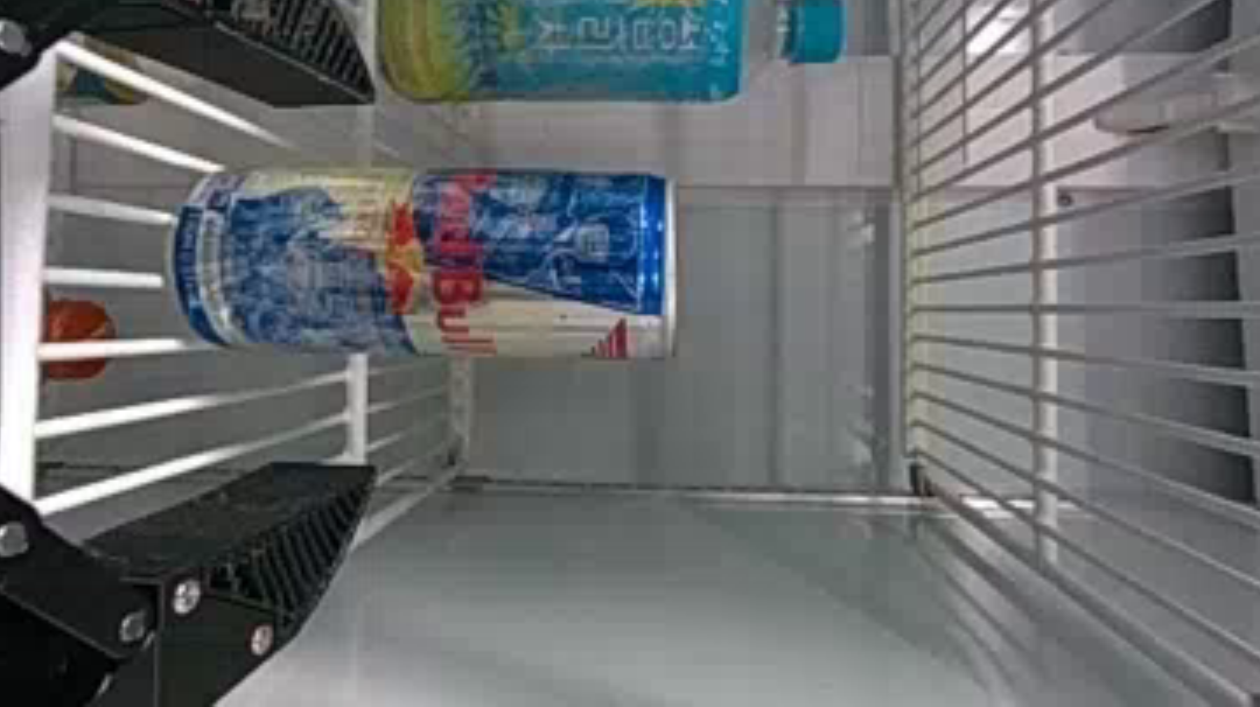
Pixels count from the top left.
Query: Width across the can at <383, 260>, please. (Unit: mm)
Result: Roughly 48mm.
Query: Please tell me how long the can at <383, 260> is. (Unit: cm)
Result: Around 13.1cm long.
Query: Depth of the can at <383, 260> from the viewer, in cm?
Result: Roughly 19.5cm.
